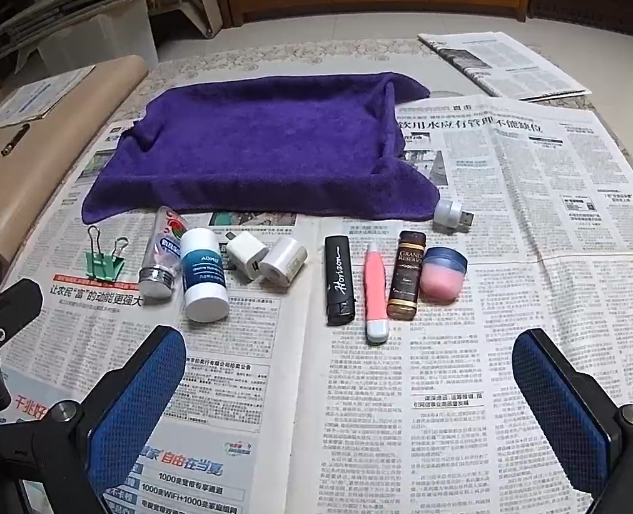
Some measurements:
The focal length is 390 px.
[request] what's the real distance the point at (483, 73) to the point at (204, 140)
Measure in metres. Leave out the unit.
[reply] 0.417
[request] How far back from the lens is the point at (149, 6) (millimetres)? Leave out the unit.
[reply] 1817
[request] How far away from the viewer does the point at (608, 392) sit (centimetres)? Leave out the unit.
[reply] 21.3
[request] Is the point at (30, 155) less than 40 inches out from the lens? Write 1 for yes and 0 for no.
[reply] 1
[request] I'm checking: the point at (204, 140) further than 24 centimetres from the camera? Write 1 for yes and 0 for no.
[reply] 1
